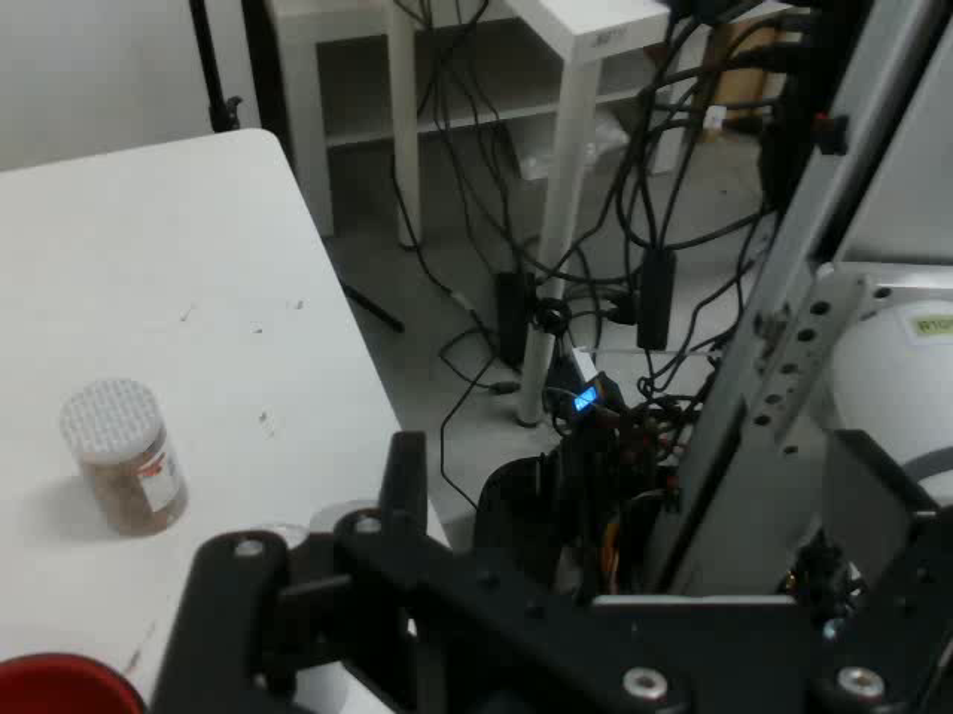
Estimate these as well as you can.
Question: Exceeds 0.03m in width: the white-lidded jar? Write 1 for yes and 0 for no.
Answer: 1

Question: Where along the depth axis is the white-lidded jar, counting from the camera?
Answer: Maybe 0.622m.

